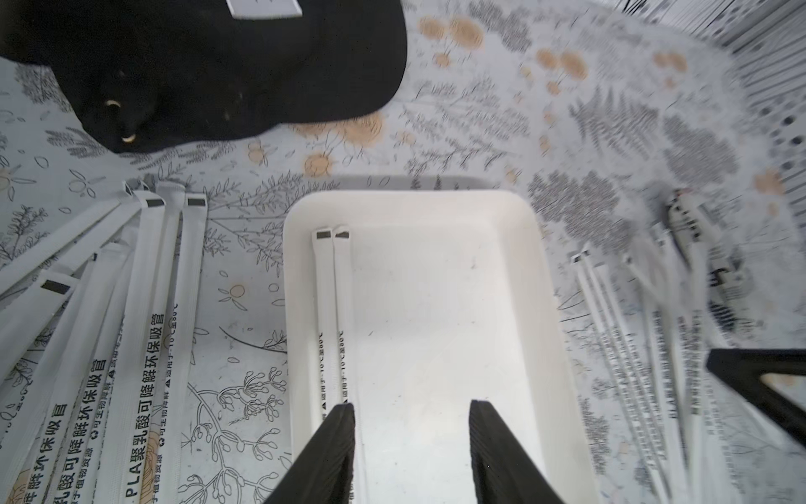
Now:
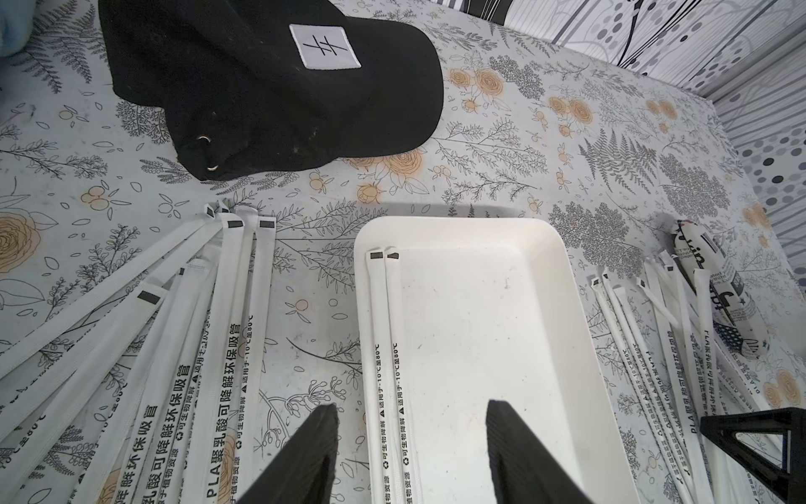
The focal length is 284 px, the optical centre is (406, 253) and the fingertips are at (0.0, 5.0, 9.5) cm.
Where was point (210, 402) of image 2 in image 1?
[128, 398]
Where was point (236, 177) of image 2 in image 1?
[160, 148]
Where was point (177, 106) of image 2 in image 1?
[70, 64]
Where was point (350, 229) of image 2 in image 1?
[294, 205]
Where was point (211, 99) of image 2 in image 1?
[114, 56]
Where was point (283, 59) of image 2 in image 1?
[193, 5]
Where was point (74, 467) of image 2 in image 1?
out of view
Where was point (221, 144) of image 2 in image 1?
[129, 110]
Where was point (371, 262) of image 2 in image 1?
[318, 243]
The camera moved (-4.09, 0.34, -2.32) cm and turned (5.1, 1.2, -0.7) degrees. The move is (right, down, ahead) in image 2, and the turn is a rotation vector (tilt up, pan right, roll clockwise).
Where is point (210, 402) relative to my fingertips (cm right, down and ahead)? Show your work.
In image 1: (128, 398)
Lens distortion: small
Without the rotation = (128, 398) rotated by (-5.1, -1.2, 0.7) degrees = (99, 431)
Shift in x = 99 − 210 = -111 px
Pixels from centre = 99 − 406 = -307 px
Depth = (focal length × move right − pixels from centre × move ahead) ÷ shift = (284 × (-4.09) − (-307) × (-2.32)) ÷ (-111) = (-1161.56 − 712.24) ÷ (-111) = -1873.8 ÷ (-111) = 16.9 cm
Right of the camera ≈ -11.8 cm
Down from the camera ≈ 8.3 cm
From the fingertips = (right, down, depth) − fingertips = (-11.8, 8.3, 16.9) − (0.0, 5.0, 9.5) = (-11.8, 3.3, 7.4) cm
Between the fingers? no
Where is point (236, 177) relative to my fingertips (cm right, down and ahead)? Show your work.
In image 1: (160, 148)
Lens distortion: small
Without the rotation = (160, 148) rotated by (-5.1, -1.2, 0.7) degrees = (158, 171)
Shift in x = 158 − 236 = -78 px
Pixels from centre = 158 − 406 = -248 px
Depth = (focal length × move right − pixels from centre × move ahead) ÷ shift = (284 × (-4.09) − (-248) × (-2.32)) ÷ (-78) = (-1161.56 − 575.36) ÷ (-78) = -1736.92 ÷ (-78) = 22.3 cm
Right of the camera ≈ -13.4 cm
Down from the camera ≈ -5.6 cm
From the fingertips = (right, down, depth) − fingertips = (-13.4, -5.6, 22.3) − (0.0, 5.0, 9.5) = (-13.4, -10.6, 12.8) cm
Between the fingers? no
